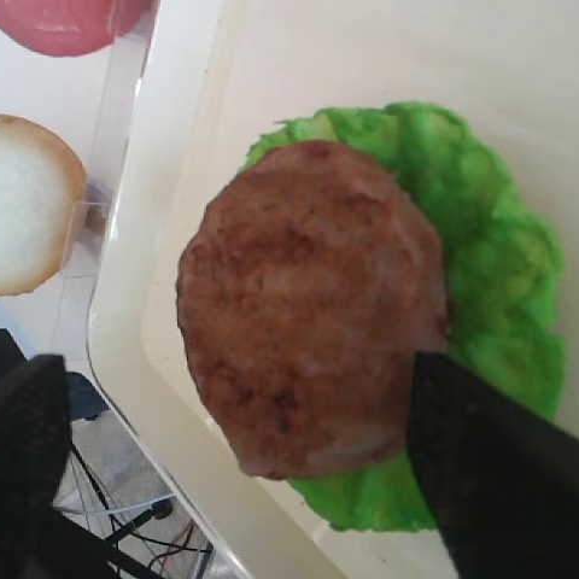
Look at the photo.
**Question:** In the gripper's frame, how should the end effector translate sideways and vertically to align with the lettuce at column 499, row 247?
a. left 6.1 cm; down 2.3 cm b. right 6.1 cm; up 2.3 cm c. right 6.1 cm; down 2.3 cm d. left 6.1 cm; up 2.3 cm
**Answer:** b

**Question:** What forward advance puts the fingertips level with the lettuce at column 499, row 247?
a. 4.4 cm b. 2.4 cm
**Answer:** b

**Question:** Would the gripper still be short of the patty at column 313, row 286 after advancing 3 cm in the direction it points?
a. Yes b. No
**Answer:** b

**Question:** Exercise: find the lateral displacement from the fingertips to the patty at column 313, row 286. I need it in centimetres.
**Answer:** Right 1.7 cm.

